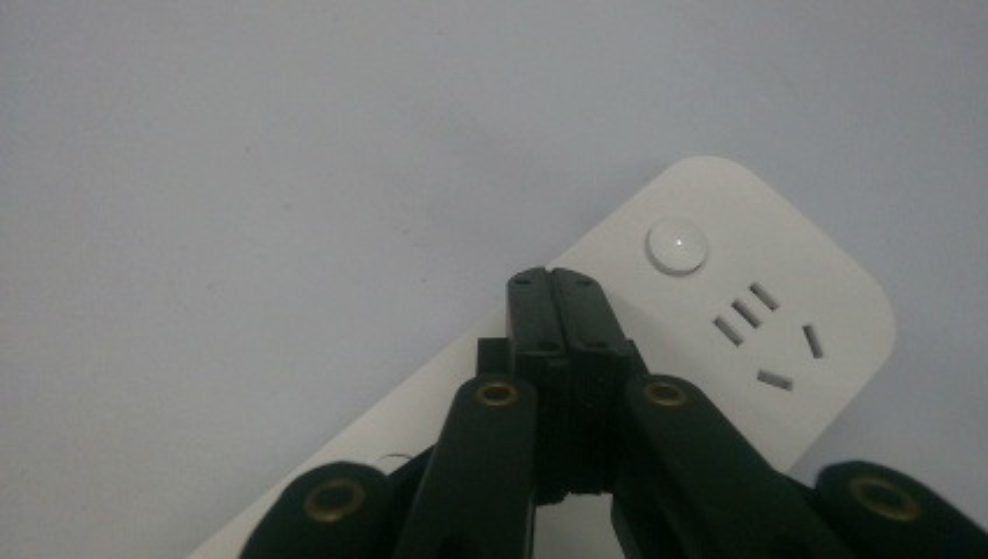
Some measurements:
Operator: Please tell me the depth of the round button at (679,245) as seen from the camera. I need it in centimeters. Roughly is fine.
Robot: About 12 centimeters.
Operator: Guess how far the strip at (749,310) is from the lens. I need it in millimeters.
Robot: It's 116 millimeters away.
